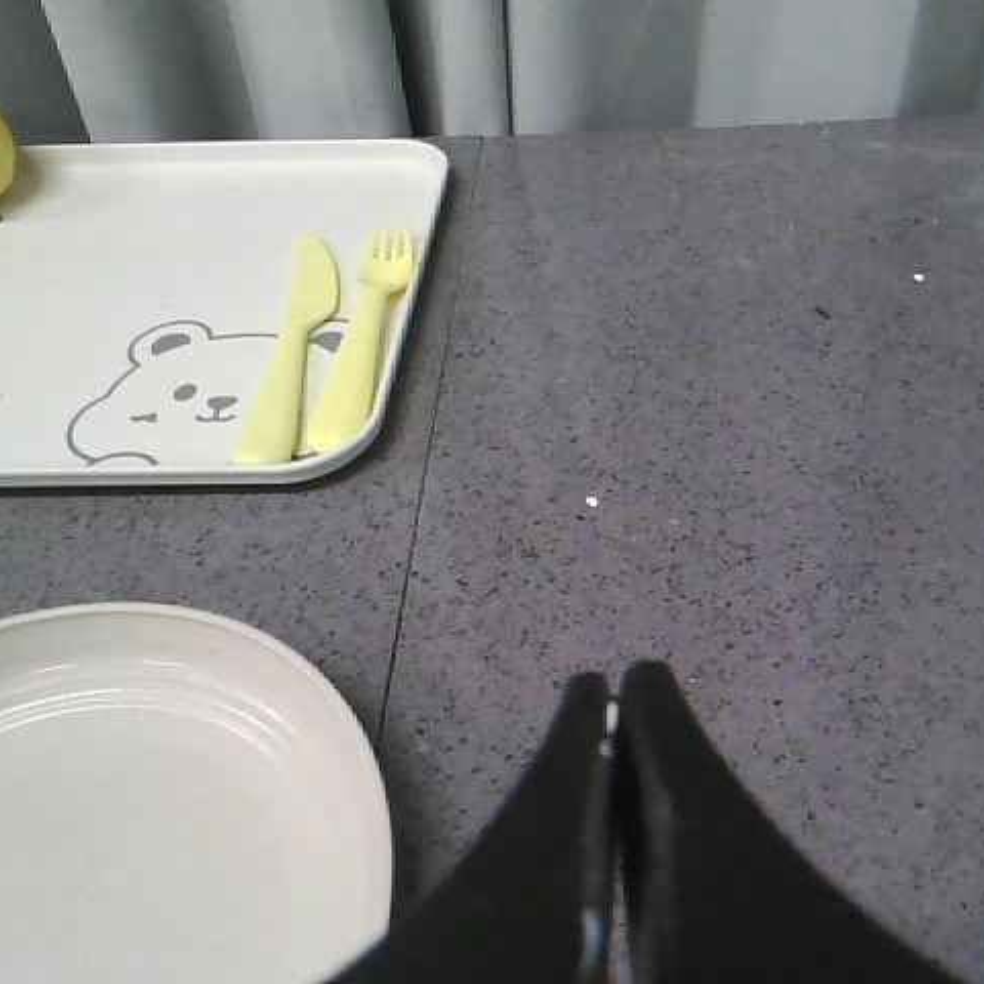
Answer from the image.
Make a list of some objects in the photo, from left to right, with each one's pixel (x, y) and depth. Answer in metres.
- yellow knife: [271, 429], 0.399 m
- yellow fork: [345, 404], 0.407 m

